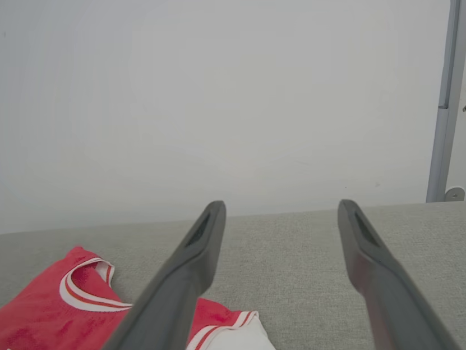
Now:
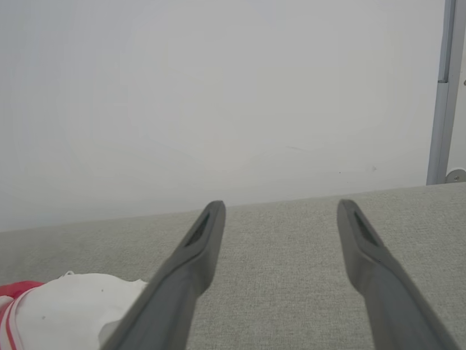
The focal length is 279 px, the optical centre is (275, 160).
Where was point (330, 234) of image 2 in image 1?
[338, 244]
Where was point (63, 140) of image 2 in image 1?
[96, 149]
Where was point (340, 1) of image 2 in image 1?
[352, 37]
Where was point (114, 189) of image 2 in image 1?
[138, 195]
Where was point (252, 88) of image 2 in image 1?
[269, 109]
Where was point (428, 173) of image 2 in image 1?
[428, 192]
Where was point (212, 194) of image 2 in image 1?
[228, 203]
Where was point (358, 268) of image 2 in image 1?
on the gripper
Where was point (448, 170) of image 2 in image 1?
[447, 188]
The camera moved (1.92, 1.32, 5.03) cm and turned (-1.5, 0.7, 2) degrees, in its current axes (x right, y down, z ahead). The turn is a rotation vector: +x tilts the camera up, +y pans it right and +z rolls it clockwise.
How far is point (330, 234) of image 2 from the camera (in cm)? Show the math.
Same point in image 1: (338, 244)
Lens distortion: small
Without the rotation = (338, 244) rotated by (1.5, -0.7, -2) degrees = (337, 234)
Parallax in x = 337 − 330 = 7 px, too small to triangulate
Depth by eye ≈ 30.8 cm
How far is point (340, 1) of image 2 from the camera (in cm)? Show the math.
Same point in image 1: (352, 37)
Lens distortion: small
Without the rotation = (352, 37) rotated by (1.5, -0.7, -2) degrees = (345, 26)
Parallax in y = 26 − 1 = 25 px
Pixels from centre = 26 − 160 = -134 px
Depth = (focal length × move down − pixels from centre × move ahead) / parallax = (279 × 1.32 − (-134) × 5.03) / 25 = (368.28 − (-674.02)) / 25 = 1042.3 / 25 = 41.7 cm
